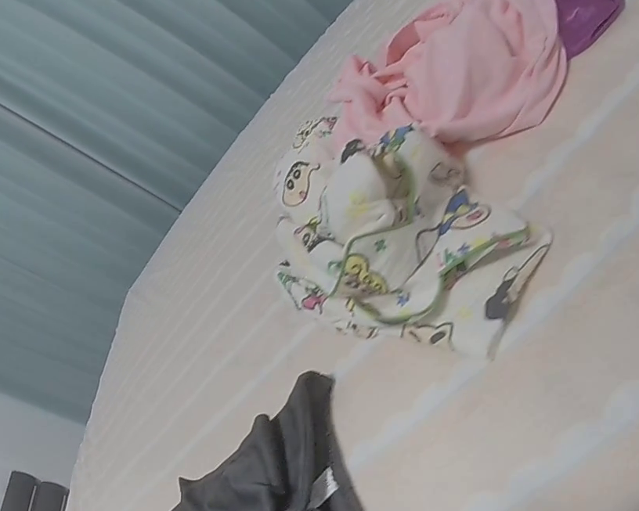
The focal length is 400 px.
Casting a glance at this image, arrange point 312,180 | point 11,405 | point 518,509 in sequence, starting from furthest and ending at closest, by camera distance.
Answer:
point 11,405 → point 312,180 → point 518,509

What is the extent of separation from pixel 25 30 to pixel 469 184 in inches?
69.68

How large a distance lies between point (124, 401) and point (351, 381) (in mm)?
688

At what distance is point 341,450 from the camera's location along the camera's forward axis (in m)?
0.258

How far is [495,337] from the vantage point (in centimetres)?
21.5

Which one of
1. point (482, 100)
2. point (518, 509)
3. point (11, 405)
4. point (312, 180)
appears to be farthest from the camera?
point (11, 405)

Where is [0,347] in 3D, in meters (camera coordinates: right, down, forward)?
(-1.795, 0.431, 1.865)

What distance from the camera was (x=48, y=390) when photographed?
207.8cm

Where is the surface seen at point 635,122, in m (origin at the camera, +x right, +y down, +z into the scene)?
(0.200, -0.094, 0.223)

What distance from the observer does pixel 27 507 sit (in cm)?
161.1

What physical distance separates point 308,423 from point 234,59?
1571mm

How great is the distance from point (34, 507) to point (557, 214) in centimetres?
260.1

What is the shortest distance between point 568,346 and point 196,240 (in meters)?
0.897

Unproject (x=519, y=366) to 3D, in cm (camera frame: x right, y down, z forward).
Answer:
(10.8, 5.6, 19.8)

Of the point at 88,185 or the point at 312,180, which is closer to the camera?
the point at 312,180

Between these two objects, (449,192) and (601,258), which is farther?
(449,192)

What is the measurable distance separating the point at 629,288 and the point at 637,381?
0.050m

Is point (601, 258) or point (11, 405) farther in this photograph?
point (11, 405)

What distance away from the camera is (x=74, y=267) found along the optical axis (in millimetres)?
1776

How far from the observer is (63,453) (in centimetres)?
200.1

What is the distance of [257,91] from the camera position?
5.254 ft

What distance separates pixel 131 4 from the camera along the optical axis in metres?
1.355

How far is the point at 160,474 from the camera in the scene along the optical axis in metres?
0.454
